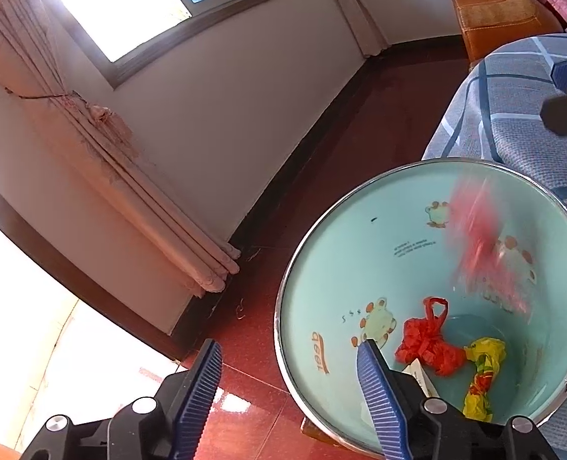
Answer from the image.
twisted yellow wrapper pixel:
485,377
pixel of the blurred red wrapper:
485,250
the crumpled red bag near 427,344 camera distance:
31 cm.
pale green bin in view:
Yes.
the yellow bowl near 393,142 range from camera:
No yellow bowl in this image.
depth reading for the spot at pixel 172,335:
105 cm.
